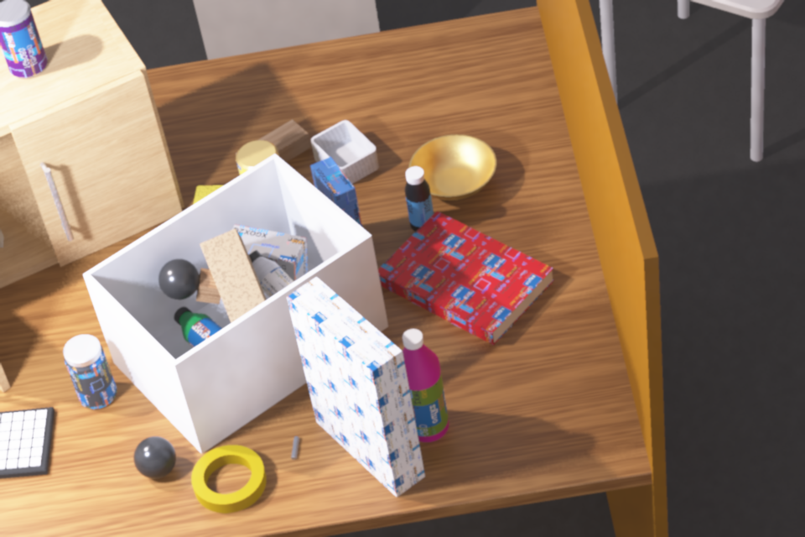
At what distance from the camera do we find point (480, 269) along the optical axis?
3357 mm

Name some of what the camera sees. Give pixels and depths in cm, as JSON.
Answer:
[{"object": "box", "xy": [357, 385], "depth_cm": 295.9}]

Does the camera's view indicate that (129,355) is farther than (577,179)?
No

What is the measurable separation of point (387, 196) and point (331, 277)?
1.333ft

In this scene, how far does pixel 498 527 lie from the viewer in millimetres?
4079

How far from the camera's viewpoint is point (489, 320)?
3.28 meters

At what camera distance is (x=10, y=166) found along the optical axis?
144.57 inches

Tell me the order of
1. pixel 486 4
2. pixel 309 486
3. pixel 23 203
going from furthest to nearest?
pixel 486 4
pixel 23 203
pixel 309 486

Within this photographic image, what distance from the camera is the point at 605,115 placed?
290.3cm

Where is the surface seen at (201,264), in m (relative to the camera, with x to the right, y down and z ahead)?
(-0.333, -0.006, 3.349)

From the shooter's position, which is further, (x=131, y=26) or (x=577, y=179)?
(x=131, y=26)

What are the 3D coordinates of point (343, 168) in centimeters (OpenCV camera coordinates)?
(-10.4, -17.6, 353.7)

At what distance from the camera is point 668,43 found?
16.395 ft

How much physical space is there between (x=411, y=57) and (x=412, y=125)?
18.5 cm

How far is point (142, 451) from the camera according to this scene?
3138 millimetres

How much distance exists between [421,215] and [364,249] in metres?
0.28

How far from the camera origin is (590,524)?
13.310 feet

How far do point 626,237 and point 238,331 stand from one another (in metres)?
0.63
